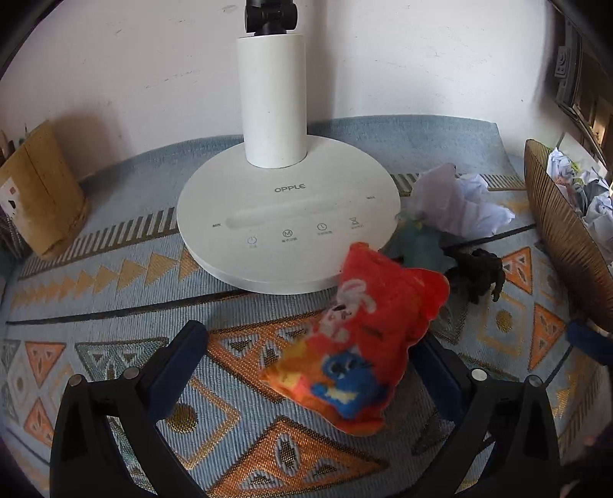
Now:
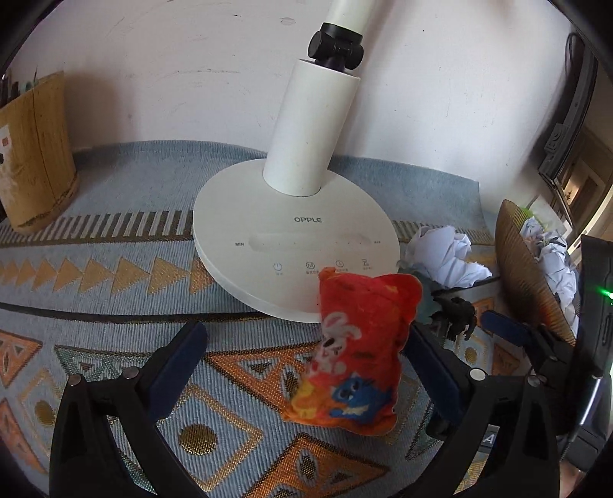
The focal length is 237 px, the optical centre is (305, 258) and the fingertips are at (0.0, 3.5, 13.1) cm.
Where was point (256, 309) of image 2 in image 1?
[237, 287]
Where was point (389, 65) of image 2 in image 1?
[351, 17]
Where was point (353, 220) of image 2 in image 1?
[341, 180]
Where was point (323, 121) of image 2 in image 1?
[279, 87]
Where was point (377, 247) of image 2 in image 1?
[370, 203]
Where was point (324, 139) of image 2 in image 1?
[287, 104]
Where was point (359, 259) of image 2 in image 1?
[348, 219]
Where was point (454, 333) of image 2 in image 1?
[477, 294]
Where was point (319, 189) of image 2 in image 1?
[304, 156]
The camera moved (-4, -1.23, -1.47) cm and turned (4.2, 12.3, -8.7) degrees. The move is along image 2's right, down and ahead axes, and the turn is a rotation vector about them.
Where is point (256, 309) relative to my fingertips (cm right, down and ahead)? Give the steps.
Match in image 1: (237, 287)
Lens distortion: small
Without the rotation = (237, 287) rotated by (-4.2, -12.3, 8.7) degrees = (171, 292)
Parallax in x = 171 - 256 = -85 px
Pixels from centre = 171 - 305 = -134 px
Depth = (focal length * move right - pixels from centre * move ahead) / parallax = (237 * (-4) - (-134) * (-1.47)) / (-85) = (-948 - 196.98) / (-85) = -1144.98 / (-85) = 13.5 cm
Right of the camera = (x - centre x) * depth / focal length = (256 - 305) * 13.5 / 237 = -2.8 cm
Down from the camera = (y - centre y) * depth / focal length = (309 - 258) * 13.5 / 237 = 2.9 cm
From the fingertips = (right, down, depth) - fingertips = (-2.8, 2.9, 13.5) - (0.0, 3.5, 13.1) = (-2.8, -0.6, 0.4) cm
Between the fingers? maybe
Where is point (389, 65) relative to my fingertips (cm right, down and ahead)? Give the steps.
Match in image 1: (351, 17)
Lens distortion: too large to triangulate
Depth ≈ 17.1 cm
Right of the camera ≈ 8.6 cm
Down from the camera ≈ -19.8 cm
From the fingertips = (right, down, depth) - fingertips = (8.6, -19.8, 17.1) - (0.0, 3.5, 13.1) = (8.6, -23.3, 4.0) cm
Between the fingers? no
